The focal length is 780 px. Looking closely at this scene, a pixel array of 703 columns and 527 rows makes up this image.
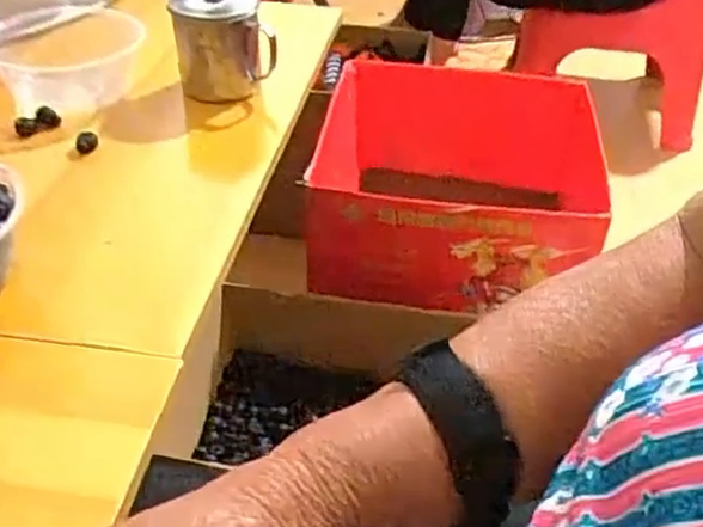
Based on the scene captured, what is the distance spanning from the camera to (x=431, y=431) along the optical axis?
279 millimetres

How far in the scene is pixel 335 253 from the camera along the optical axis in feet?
3.229

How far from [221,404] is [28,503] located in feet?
1.668

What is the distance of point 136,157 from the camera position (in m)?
0.669

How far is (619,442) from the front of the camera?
213 millimetres

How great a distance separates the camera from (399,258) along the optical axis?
940 mm

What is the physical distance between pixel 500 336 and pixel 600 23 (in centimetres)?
149.1

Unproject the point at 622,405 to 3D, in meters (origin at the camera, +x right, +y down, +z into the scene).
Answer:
(0.078, 0.041, 0.224)

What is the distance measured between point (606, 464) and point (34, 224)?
51.4 centimetres

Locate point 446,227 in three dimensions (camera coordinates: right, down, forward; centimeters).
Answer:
(10.9, -4.1, 89.8)

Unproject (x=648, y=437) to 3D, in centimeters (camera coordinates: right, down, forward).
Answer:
(7.7, 4.5, 20.2)

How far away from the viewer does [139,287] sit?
63.3 centimetres

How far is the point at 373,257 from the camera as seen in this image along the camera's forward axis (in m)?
0.958

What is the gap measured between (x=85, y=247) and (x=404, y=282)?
434mm

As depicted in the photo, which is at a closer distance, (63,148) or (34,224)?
(34,224)

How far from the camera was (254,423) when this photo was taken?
0.892 meters

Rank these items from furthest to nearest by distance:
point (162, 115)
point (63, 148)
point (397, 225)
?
point (397, 225), point (162, 115), point (63, 148)

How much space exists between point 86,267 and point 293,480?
0.413 meters

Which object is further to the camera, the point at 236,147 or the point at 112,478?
the point at 236,147

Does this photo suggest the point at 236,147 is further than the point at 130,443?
Yes

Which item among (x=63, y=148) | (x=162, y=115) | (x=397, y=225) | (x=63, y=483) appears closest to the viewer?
(x=63, y=483)

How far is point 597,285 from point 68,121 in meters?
0.531

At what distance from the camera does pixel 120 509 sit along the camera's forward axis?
408 mm
